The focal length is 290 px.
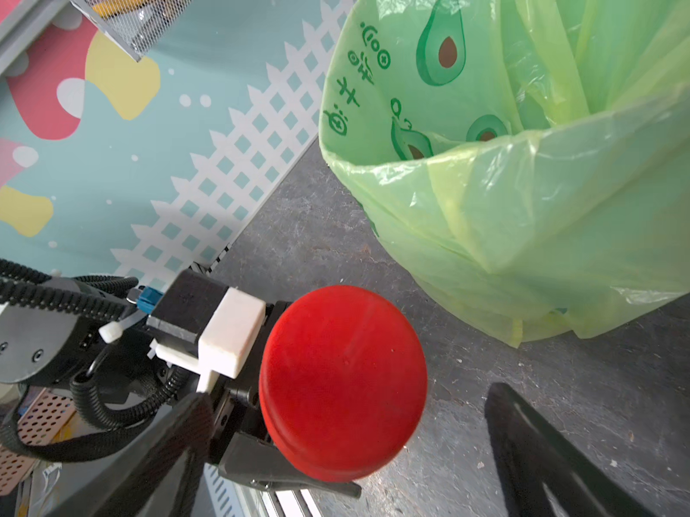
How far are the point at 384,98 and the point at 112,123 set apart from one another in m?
0.520

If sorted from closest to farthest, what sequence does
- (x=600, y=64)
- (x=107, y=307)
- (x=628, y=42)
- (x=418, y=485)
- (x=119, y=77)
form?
(x=107, y=307) < (x=628, y=42) < (x=600, y=64) < (x=418, y=485) < (x=119, y=77)

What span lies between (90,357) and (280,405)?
0.479 ft

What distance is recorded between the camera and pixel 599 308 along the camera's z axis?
0.194m

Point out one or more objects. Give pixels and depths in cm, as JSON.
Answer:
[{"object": "red scalloped lid", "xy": [343, 380], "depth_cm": 10.6}]

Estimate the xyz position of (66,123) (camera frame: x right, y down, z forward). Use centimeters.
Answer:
(-46.0, -20.8, 46.6)

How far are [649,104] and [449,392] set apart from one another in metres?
0.292

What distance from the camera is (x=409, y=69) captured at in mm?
260

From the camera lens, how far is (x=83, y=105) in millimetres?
469

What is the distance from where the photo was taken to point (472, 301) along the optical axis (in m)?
0.208

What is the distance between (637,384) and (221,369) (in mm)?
333

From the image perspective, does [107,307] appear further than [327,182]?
No

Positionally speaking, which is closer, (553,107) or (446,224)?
(446,224)

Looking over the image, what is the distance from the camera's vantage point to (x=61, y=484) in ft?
1.852

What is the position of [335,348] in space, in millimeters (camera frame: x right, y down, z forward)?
(-4, 31, 110)

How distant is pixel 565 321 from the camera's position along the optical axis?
22.8 cm

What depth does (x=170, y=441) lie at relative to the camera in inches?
3.01

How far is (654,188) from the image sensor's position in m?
0.116
